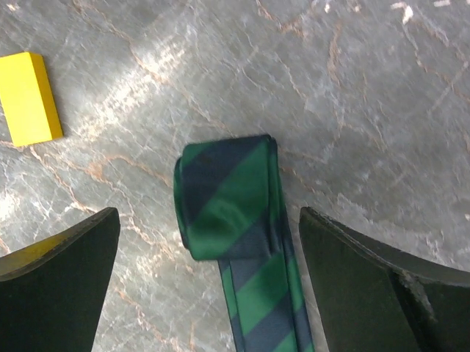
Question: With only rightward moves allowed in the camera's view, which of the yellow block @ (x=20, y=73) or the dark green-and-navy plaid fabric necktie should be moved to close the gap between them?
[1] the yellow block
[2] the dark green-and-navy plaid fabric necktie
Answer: 1

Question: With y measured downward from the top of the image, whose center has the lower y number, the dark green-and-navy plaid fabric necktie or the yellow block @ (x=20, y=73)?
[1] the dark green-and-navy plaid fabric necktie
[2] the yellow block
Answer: 2

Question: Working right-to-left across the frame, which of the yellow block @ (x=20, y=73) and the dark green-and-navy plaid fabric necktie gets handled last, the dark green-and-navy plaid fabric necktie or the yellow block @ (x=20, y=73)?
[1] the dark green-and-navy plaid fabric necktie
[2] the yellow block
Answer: 2

